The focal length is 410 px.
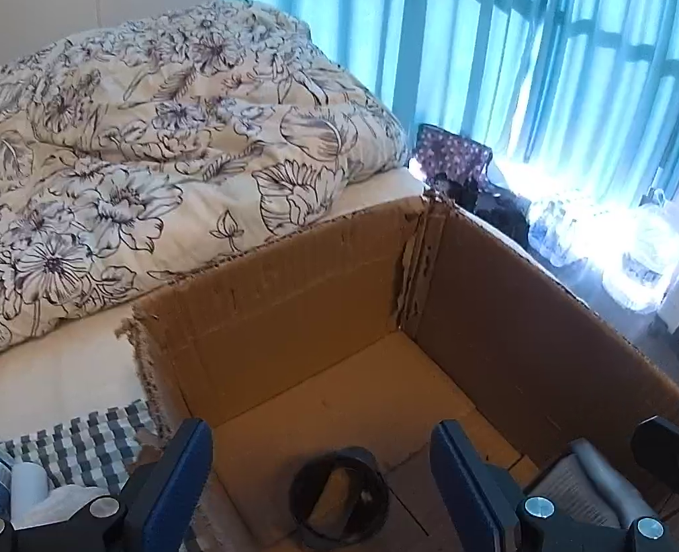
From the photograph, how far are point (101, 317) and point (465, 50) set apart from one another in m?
1.781

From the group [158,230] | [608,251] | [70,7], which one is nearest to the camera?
[158,230]

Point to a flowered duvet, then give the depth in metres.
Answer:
[68, 182], 0.420 metres

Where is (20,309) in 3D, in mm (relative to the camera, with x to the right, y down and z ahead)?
(-308, 24, 314)

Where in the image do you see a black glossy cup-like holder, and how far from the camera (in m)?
[340, 495], 0.252 m

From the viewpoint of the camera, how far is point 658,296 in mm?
1254

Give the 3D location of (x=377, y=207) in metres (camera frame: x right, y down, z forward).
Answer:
(0.024, -0.044, 0.262)

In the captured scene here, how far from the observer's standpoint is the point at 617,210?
1550mm

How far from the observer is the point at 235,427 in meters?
0.290

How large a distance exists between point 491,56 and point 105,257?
1.872 metres

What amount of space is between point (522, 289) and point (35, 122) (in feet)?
2.171

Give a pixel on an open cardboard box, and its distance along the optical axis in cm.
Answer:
[538, 317], 24.0 cm

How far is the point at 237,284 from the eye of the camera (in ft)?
0.732

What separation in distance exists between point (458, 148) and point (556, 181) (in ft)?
2.056

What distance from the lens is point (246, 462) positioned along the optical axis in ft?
0.891

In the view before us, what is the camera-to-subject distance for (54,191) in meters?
0.413

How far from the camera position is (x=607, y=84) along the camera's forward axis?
1.484 metres

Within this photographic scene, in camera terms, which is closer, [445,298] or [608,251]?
[445,298]

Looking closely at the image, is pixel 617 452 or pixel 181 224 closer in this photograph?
pixel 617 452

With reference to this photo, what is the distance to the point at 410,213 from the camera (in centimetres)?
27.8
